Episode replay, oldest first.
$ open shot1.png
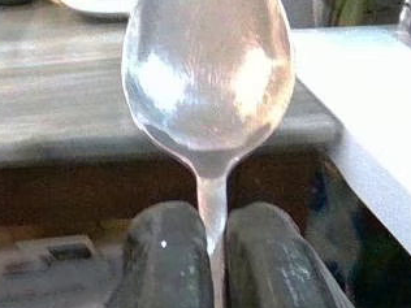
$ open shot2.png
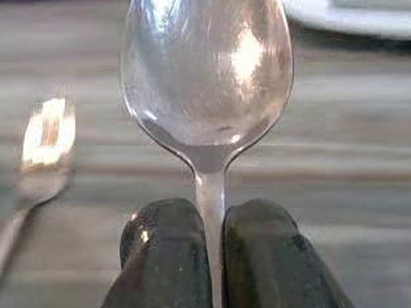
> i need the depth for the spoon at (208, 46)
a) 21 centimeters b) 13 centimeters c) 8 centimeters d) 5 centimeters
b
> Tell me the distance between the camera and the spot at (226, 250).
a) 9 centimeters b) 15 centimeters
a
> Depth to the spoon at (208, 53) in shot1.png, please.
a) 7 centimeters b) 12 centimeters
b
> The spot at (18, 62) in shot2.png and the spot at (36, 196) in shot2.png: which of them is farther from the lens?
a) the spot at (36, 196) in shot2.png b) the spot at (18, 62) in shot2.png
b
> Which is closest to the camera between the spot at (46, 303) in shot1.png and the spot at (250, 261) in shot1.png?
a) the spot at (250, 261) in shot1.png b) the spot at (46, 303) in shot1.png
a
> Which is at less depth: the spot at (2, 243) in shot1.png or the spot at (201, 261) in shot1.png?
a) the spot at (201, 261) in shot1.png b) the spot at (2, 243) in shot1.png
a
